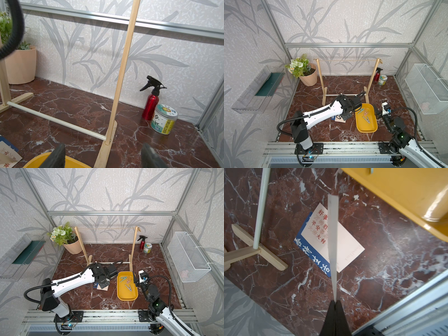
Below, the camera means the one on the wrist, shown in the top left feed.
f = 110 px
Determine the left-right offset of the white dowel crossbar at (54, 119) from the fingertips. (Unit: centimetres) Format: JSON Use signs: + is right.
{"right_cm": -17.7}
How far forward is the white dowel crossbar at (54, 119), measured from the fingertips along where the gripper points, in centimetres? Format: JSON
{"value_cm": 24.0}
